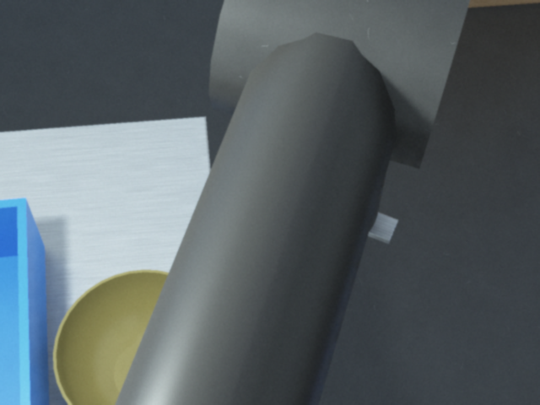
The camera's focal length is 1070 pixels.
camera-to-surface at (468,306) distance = 83.9in
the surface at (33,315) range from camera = 42.1in
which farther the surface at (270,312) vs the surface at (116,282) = The surface at (116,282)
